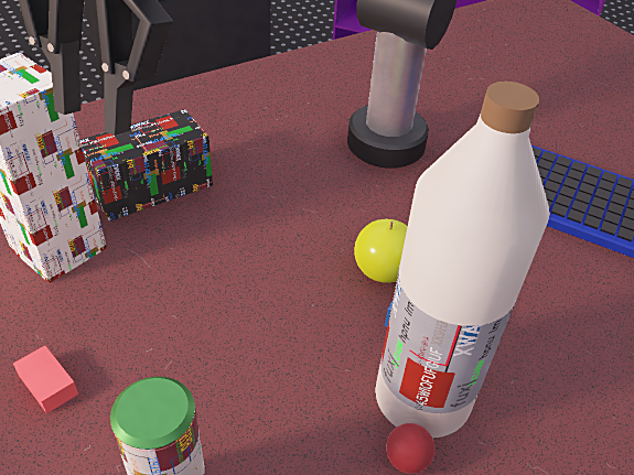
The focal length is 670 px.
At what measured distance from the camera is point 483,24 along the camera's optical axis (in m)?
1.125

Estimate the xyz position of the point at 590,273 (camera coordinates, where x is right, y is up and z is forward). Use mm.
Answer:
(297, -40, 717)

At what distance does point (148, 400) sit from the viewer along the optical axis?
0.428 meters

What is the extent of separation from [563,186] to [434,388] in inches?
15.42

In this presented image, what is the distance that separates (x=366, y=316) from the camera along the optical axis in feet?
2.162

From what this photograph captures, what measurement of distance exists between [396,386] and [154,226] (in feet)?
1.117

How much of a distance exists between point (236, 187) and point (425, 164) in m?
0.239

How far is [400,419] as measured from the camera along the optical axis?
0.561 m

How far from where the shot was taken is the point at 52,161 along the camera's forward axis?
1.969 ft

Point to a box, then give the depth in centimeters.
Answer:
(30, 163), 58.3 centimeters

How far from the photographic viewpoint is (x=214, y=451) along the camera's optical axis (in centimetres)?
54.8

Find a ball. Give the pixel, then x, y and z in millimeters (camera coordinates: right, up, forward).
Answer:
(410, 447), at (74, -166, 517)

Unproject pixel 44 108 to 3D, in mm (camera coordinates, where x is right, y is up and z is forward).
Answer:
(-229, 108, 568)

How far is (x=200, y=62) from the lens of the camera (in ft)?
7.086

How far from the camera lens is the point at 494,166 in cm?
39.1

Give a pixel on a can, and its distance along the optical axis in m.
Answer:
[161, 451], 0.414 m

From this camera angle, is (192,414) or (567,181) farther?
(567,181)

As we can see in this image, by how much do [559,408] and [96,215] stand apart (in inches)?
18.94
